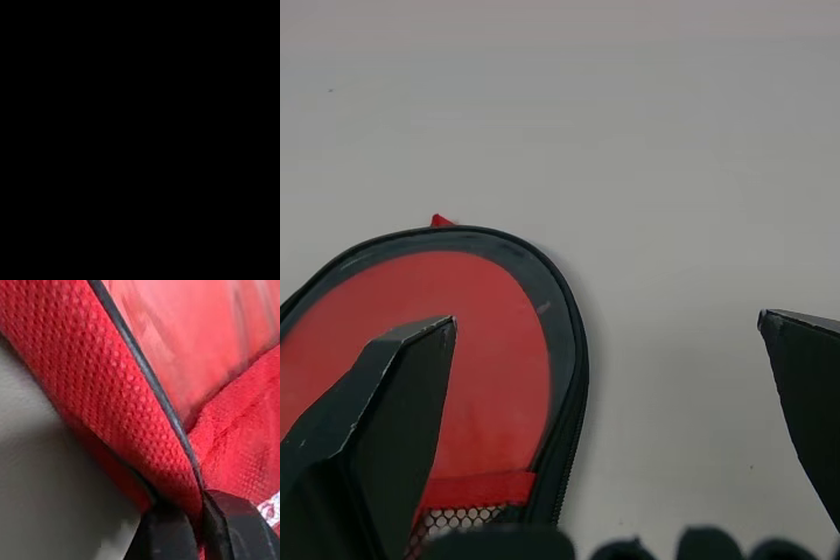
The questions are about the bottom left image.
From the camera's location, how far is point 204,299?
12.0 centimetres

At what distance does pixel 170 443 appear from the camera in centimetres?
8.0

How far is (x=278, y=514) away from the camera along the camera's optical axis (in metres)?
0.14

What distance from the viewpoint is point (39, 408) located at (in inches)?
3.57

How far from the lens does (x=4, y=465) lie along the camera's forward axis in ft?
0.28

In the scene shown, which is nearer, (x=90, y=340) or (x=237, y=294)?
(x=90, y=340)

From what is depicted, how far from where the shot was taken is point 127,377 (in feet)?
0.24

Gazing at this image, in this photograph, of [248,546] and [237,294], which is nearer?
[248,546]

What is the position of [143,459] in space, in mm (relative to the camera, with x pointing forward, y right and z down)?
(80, 1, 7)

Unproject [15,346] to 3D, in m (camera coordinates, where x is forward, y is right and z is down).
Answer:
(0.083, -0.021, -0.012)

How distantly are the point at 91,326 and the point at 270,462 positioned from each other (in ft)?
0.26

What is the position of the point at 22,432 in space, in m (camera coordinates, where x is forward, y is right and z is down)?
(0.088, -0.021, 0.002)

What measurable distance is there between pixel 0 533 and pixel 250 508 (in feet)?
0.14

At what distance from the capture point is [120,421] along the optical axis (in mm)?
77

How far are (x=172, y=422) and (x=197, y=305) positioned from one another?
0.05 metres

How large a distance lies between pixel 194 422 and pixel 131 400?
4.1cm

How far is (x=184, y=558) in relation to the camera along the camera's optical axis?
7.0 centimetres

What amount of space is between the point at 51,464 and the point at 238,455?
0.158 feet

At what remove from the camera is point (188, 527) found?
0.252 ft

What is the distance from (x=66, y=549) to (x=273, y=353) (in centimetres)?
9.6
